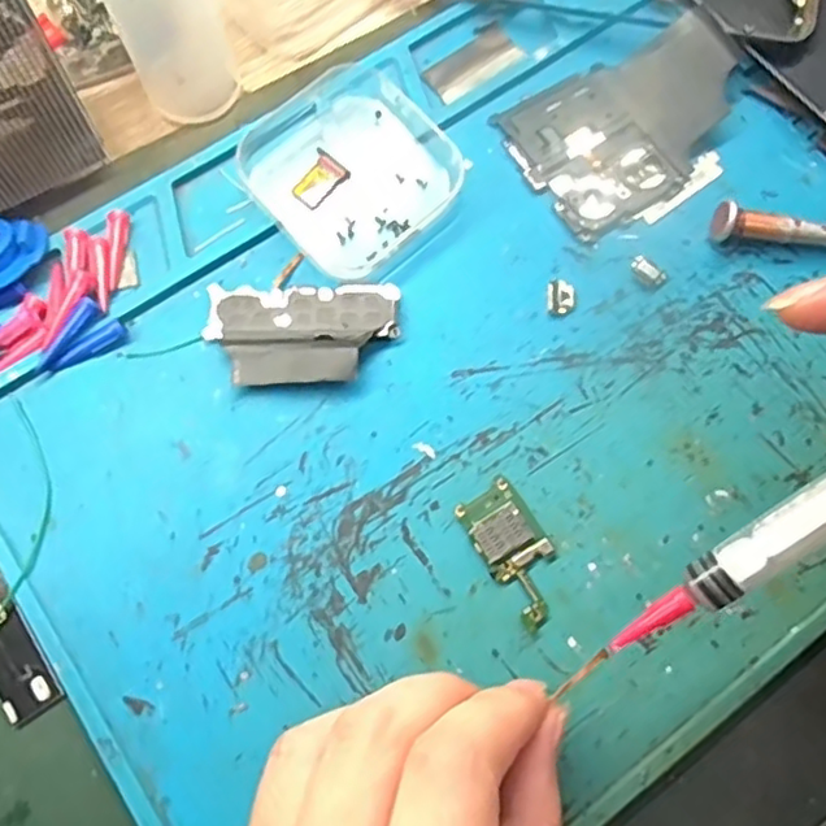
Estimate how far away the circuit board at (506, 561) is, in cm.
22.6
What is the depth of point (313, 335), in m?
0.24
